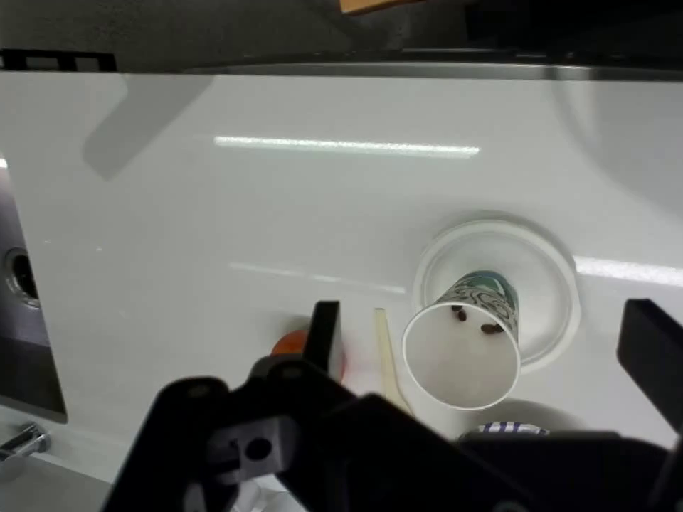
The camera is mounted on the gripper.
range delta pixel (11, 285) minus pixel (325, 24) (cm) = -49.4
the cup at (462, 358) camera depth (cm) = 40.7
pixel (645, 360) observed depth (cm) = 14.0
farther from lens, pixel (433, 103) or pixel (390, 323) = pixel (390, 323)
